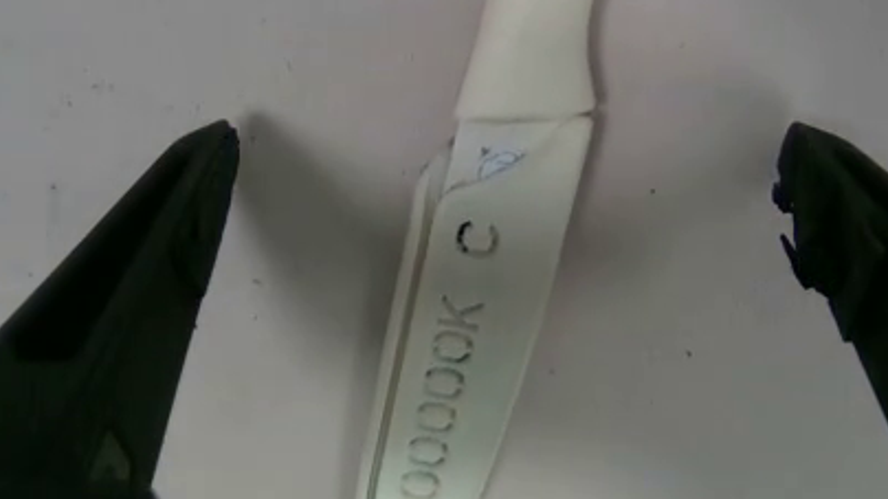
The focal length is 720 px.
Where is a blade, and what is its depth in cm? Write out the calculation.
Position in the image: (491, 218)
Opposite edges: (391, 307), (534, 344)
Size in the image = √((534 - 391)² + (344 - 307)²) = 148 px
Actual size ≈ 2.6 cm
Distance = focal length × actual size / size in the image = 720 × 2.6 / 148 = 12.6 cm
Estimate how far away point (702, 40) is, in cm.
12.3
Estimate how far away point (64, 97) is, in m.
0.127
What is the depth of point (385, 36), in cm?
12.4
